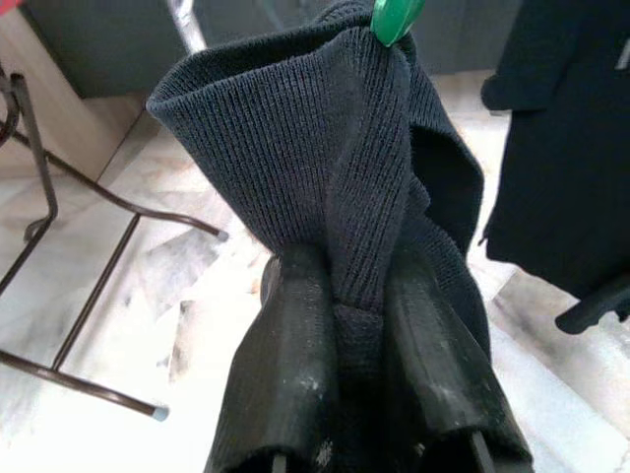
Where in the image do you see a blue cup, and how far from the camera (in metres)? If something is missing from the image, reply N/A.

N/A

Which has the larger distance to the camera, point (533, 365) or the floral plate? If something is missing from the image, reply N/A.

N/A

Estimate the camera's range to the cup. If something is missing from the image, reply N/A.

N/A

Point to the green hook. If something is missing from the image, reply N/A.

(396, 17)

